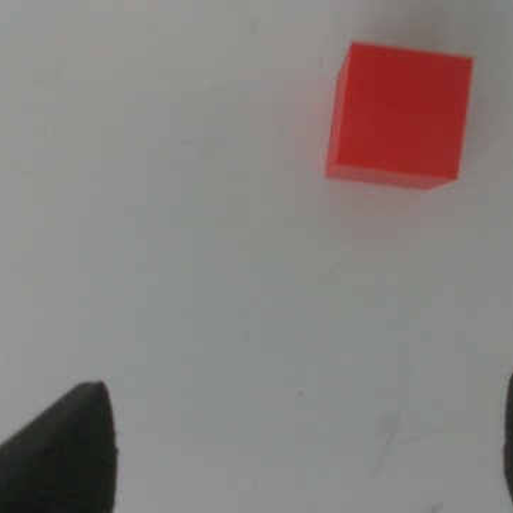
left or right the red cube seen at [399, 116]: right
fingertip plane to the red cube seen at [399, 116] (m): 0.16
